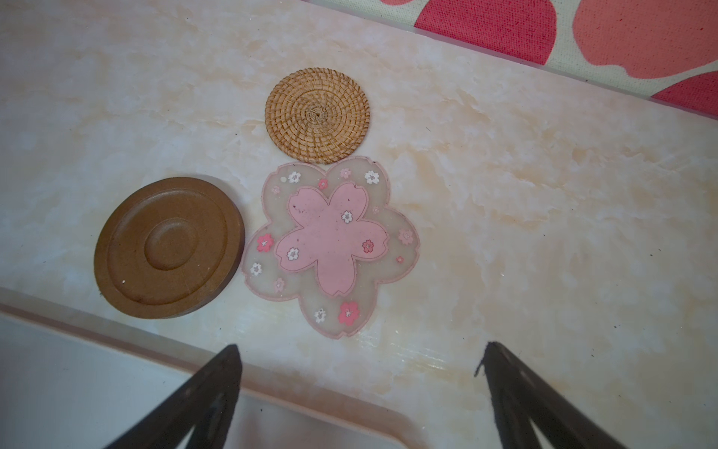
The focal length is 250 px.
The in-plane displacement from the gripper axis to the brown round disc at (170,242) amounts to 16.0 cm to the left and 2.3 cm down.
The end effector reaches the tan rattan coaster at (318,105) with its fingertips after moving 4.7 cm to the left, 6.8 cm up and 22.5 cm forward.
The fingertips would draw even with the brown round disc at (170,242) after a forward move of 11.6 cm.
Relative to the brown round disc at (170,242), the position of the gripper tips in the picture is lower.
